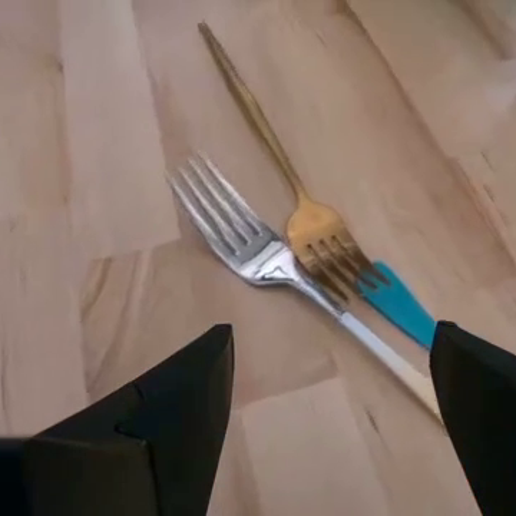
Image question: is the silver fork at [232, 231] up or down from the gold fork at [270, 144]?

down

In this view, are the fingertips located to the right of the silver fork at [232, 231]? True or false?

true

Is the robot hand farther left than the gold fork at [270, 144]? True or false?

false

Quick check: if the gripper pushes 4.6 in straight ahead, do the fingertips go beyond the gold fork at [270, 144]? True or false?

false

